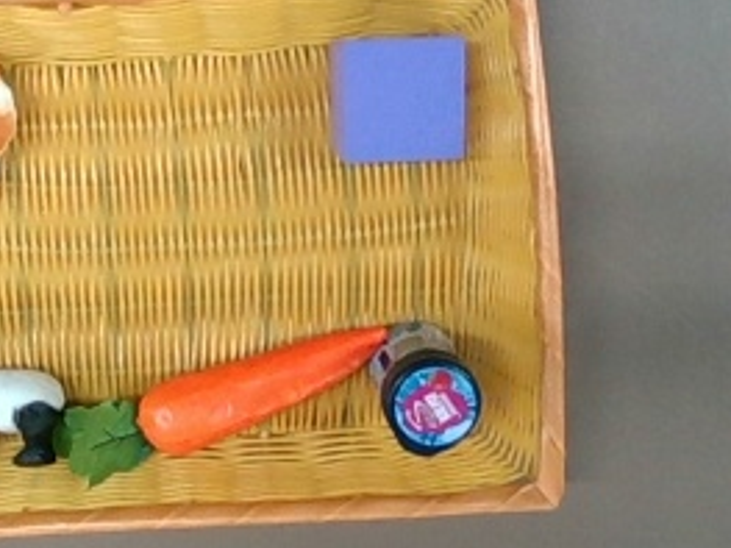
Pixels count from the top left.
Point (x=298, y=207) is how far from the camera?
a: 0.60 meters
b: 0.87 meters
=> a
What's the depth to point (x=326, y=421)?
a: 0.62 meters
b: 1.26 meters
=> a
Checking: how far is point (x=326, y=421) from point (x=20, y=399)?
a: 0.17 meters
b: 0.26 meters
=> a
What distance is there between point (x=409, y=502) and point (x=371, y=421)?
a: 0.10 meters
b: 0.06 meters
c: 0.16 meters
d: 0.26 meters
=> b
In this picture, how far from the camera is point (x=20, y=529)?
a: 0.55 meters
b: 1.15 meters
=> a
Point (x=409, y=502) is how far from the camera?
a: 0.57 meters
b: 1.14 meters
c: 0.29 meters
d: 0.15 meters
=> a
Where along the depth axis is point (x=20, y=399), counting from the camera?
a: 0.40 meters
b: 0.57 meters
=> b
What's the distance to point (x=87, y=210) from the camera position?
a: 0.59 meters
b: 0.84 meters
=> a
